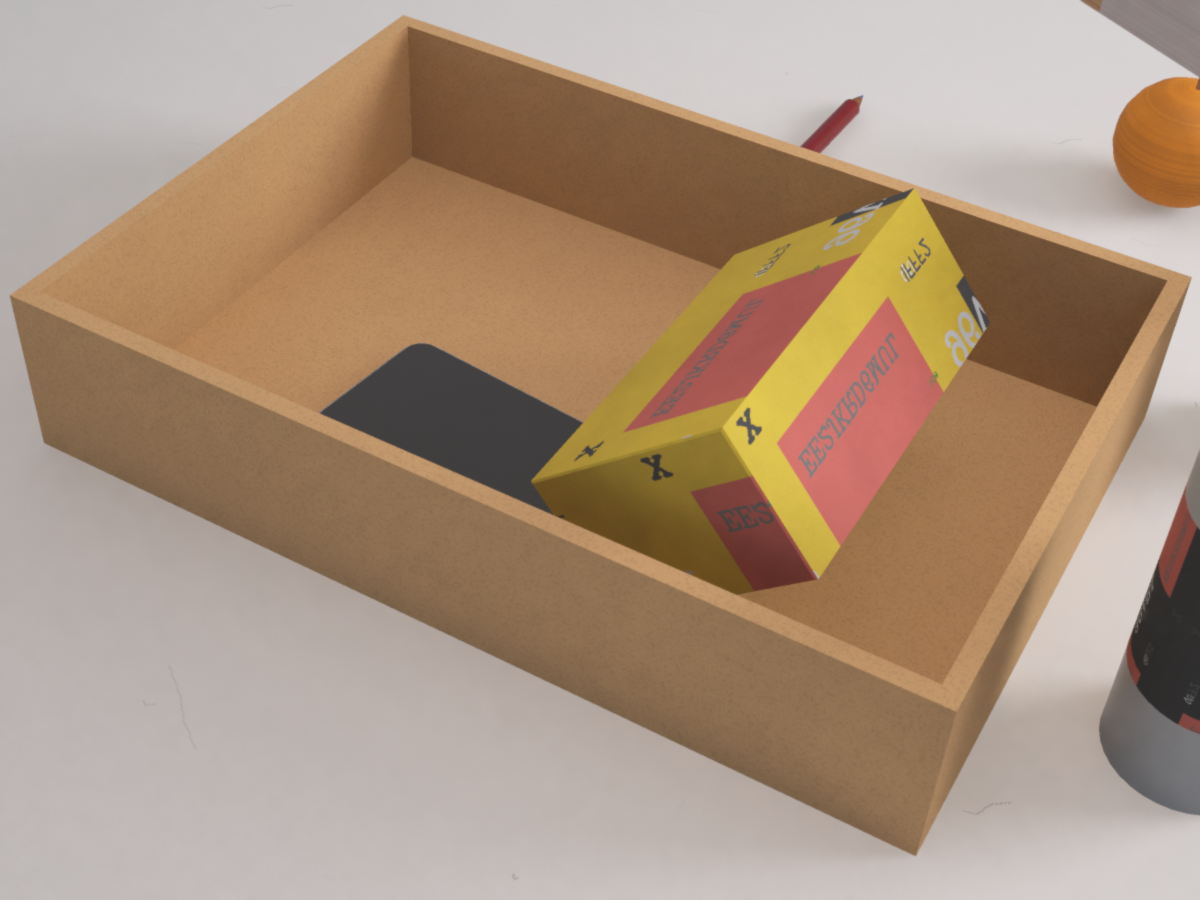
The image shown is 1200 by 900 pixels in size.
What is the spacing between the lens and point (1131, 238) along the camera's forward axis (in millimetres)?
846

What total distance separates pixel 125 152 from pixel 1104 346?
478mm

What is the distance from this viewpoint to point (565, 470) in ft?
2.01

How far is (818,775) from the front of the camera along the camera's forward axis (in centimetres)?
57.7

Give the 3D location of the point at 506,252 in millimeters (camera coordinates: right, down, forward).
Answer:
(-43, -92, 811)

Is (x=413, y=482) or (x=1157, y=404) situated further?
(x=1157, y=404)

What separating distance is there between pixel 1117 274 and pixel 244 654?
0.37 m

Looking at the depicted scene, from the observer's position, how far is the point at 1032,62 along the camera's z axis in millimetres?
969

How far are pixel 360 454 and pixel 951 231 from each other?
0.919 ft

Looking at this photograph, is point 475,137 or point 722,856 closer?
point 722,856

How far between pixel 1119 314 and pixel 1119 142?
0.563 feet

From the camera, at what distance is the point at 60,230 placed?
0.81m

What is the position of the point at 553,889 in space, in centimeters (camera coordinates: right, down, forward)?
(-1.5, 14.1, 56.1)

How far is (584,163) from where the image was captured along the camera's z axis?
0.81m

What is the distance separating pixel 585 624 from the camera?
1.948ft

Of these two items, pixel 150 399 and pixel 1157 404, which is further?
pixel 1157 404

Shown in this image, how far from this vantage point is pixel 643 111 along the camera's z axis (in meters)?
0.78

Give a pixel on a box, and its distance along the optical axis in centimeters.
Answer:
(775, 401), 58.1 centimeters
